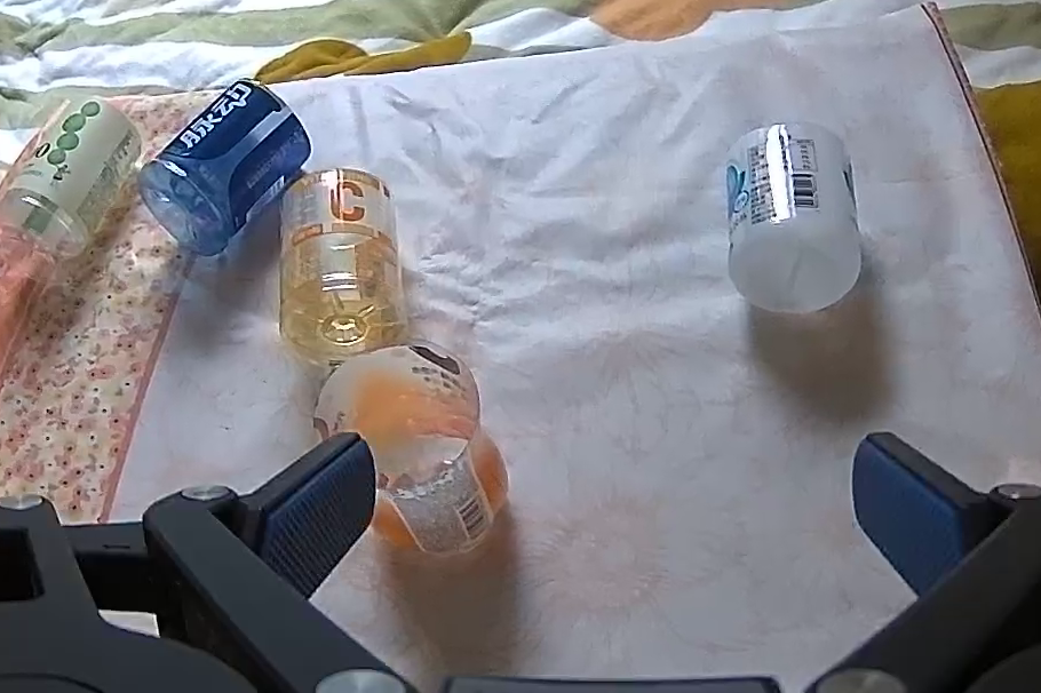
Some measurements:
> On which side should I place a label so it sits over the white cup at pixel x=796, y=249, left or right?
Right
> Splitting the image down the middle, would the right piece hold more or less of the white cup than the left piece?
More
